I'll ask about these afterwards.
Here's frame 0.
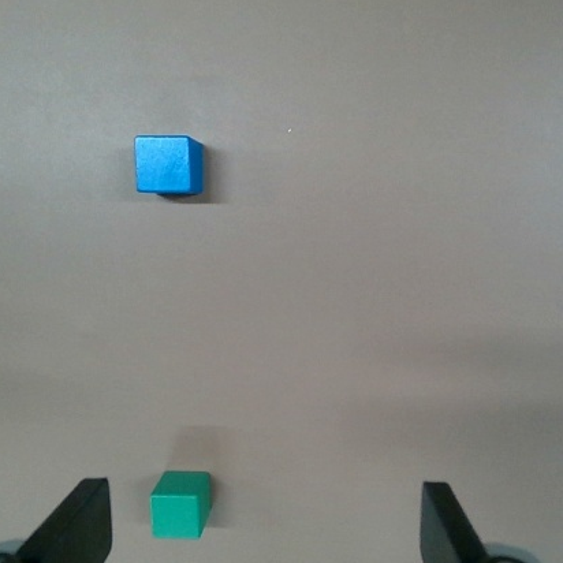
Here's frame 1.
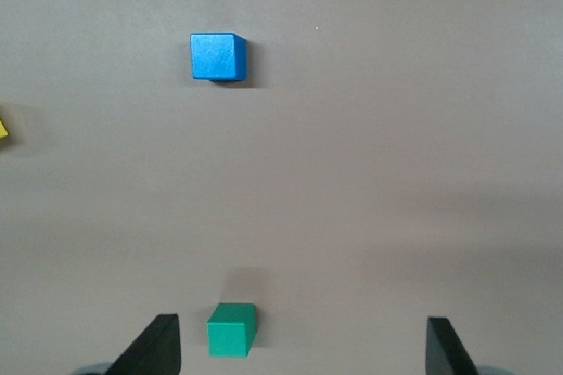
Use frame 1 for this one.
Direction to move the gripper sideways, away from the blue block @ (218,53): right.
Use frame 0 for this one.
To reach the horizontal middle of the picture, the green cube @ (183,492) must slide right.
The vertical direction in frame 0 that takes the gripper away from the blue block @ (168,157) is down.
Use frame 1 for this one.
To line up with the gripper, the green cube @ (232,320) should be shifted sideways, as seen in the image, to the right.
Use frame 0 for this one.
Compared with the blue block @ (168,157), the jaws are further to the right in the image.
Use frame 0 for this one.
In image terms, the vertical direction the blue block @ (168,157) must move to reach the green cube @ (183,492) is down.
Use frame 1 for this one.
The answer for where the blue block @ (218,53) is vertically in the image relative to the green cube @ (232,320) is up.
